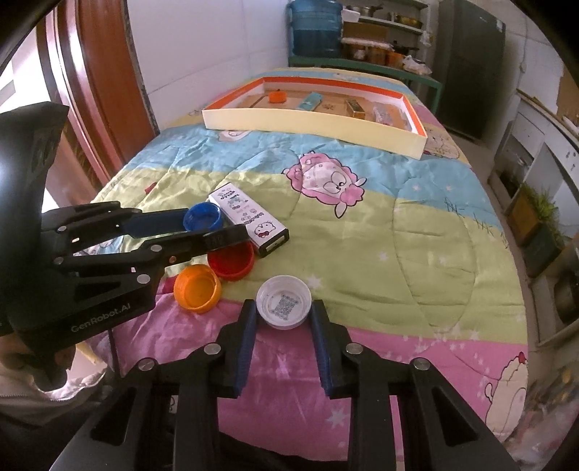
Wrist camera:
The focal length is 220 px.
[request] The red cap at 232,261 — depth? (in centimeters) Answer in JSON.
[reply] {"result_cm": 14.3}
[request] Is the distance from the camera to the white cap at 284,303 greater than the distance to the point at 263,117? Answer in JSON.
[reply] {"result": false}
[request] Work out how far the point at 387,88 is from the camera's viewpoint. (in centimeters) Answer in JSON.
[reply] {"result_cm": 45.6}
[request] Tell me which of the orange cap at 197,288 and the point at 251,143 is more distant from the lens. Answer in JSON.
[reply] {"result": "point at 251,143"}
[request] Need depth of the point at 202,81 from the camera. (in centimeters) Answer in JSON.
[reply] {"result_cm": 37.1}
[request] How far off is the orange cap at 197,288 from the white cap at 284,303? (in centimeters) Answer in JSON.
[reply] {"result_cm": 5.9}
